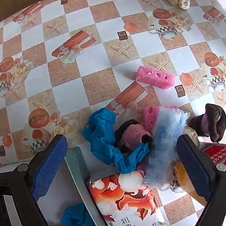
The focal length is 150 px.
Give the depth of the white box located at <78, 170> relative to the camera.
207 mm

What is the length of the pink sponge located at <155, 76> at its widest or tallest, whichever is longer?
72 mm

distance the dark brown sock located at <214, 122> and the white box located at <78, 170>
234 mm

